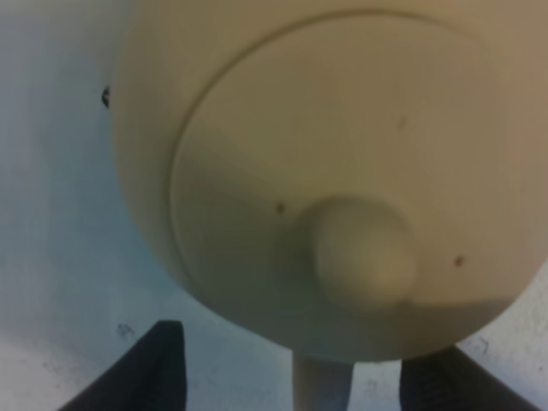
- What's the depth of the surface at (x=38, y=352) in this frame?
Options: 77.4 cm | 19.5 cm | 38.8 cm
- 19.5 cm
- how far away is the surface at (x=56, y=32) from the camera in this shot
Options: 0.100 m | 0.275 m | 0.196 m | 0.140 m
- 0.140 m
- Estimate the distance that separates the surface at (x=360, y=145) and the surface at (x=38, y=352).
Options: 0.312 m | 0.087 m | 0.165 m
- 0.165 m
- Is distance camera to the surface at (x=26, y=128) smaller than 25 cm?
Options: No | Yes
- Yes
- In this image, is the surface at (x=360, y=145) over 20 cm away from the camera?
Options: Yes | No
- No
